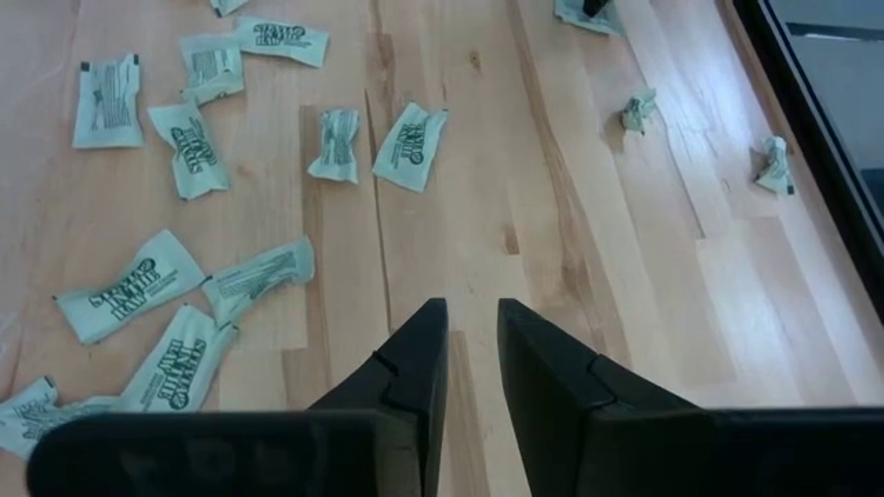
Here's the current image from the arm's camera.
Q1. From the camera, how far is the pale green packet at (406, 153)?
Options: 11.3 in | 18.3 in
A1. 11.3 in

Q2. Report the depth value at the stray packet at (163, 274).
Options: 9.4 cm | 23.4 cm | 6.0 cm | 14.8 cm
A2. 23.4 cm

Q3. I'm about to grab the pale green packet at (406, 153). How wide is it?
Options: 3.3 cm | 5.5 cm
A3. 3.3 cm

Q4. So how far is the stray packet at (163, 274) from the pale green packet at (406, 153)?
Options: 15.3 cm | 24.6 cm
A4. 15.3 cm

